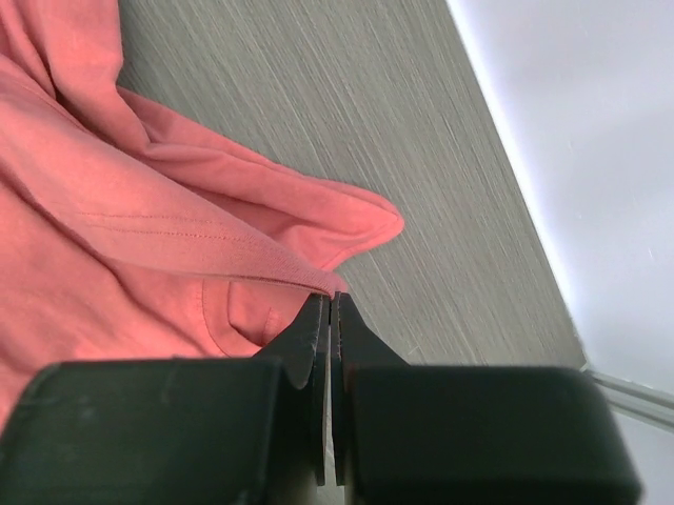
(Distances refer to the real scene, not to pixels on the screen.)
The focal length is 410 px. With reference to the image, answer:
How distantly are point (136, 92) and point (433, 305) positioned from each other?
1.030ft

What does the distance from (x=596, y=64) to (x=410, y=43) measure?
0.161 m

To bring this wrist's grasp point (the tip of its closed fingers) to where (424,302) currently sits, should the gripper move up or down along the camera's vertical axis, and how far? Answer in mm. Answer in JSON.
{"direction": "down", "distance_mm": 32}

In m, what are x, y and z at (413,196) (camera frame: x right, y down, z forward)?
(0.071, -0.053, 0.394)

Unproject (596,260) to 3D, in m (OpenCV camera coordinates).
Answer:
(0.282, 0.009, 0.448)

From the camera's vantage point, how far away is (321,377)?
0.078 m

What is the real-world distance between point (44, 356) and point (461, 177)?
380mm

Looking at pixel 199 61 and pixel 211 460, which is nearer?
pixel 211 460

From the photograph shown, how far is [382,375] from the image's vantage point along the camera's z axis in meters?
0.034

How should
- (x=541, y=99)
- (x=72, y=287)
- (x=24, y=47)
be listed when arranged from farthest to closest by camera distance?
(x=541, y=99) → (x=72, y=287) → (x=24, y=47)

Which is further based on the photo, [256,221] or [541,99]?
[541,99]

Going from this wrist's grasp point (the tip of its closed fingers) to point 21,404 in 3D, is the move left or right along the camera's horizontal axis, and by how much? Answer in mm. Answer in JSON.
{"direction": "left", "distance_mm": 23}

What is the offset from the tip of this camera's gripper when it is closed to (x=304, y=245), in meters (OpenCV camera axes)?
(-0.023, -0.023, 0.170)

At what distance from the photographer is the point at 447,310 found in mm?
417

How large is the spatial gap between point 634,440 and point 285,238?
1.525ft

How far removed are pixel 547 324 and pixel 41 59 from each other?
0.523 metres

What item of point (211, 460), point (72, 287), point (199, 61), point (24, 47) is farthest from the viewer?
point (199, 61)

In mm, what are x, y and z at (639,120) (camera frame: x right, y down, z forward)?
(252, -110, 341)

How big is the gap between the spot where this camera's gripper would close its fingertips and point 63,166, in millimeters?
140

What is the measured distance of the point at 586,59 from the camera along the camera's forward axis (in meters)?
0.349

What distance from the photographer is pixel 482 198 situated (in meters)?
0.431

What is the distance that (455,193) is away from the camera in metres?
0.415

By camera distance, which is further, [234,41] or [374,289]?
[374,289]

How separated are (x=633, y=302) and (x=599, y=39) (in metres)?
0.273

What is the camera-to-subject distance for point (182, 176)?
10.97 inches

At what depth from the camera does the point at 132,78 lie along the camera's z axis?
289 millimetres

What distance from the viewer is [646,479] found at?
0.427 m
